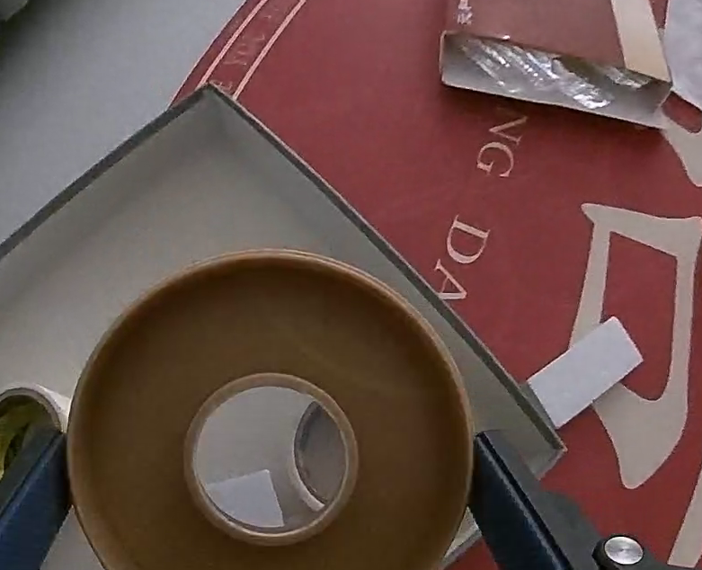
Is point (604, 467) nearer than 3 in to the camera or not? no
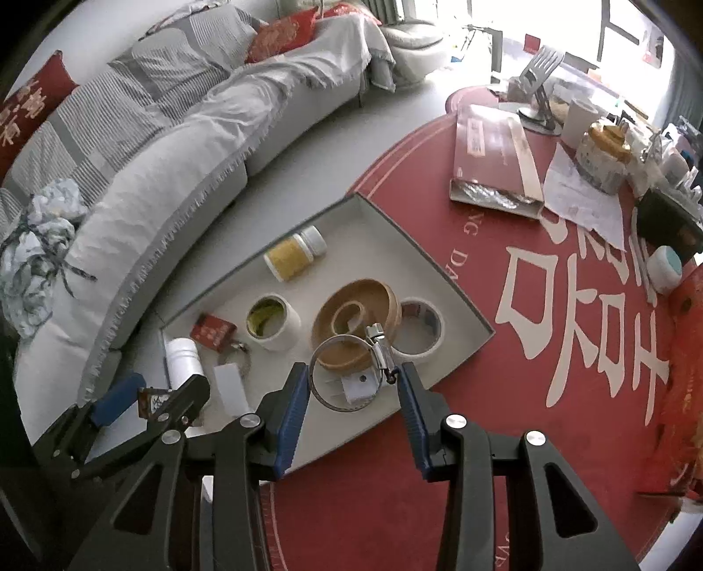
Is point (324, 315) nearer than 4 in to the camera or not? no
